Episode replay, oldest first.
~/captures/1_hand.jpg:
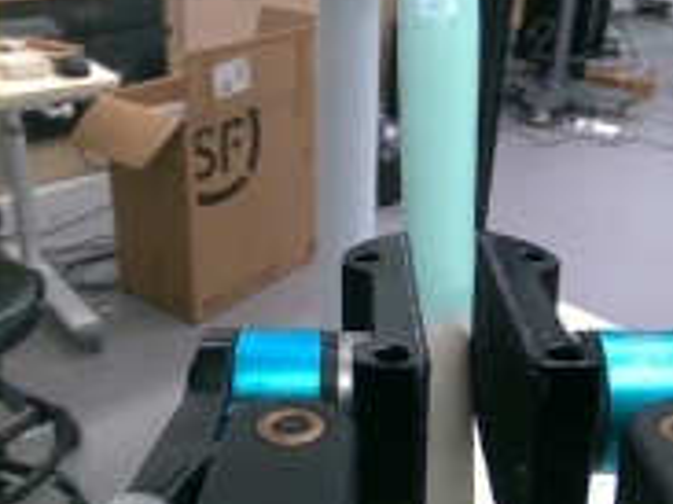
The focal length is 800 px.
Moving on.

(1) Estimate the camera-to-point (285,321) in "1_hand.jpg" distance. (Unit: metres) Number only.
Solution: 2.04
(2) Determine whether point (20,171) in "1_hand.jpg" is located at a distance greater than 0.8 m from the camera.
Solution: Yes.
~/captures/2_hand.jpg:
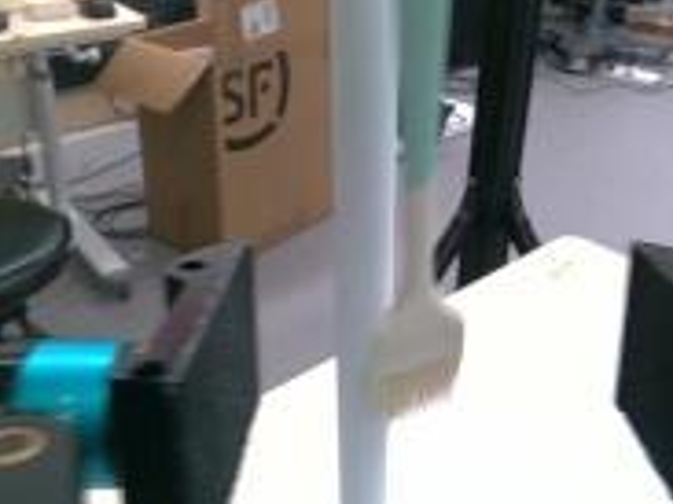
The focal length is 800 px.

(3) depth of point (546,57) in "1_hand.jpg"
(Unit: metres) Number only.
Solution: 4.21
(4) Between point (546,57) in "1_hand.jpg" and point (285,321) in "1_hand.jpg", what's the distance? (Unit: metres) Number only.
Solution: 2.77
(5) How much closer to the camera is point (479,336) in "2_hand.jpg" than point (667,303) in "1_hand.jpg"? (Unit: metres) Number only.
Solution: 1.55
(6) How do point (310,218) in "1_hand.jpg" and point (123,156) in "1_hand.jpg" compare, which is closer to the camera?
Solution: point (123,156) in "1_hand.jpg"
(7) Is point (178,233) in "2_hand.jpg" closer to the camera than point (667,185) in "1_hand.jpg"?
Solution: Yes.
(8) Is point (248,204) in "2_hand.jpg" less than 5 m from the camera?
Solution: Yes.
